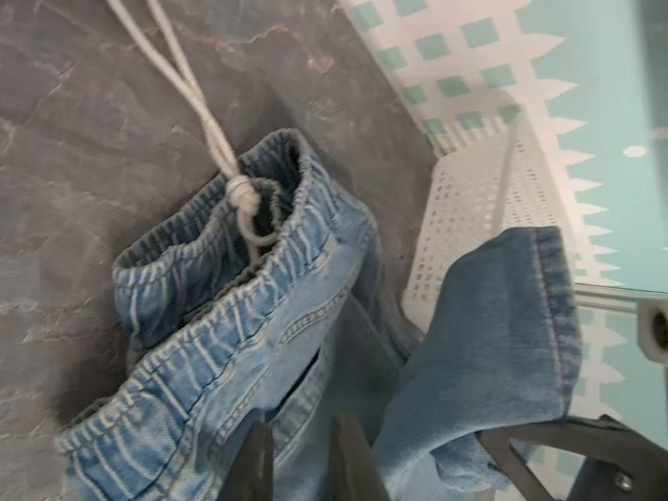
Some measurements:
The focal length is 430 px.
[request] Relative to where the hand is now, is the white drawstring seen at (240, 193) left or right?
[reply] left
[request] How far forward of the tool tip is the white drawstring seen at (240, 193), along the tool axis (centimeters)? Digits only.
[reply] 19.1
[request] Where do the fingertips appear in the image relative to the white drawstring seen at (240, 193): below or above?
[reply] below
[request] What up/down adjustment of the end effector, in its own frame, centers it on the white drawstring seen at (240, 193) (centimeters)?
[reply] down by 3.3
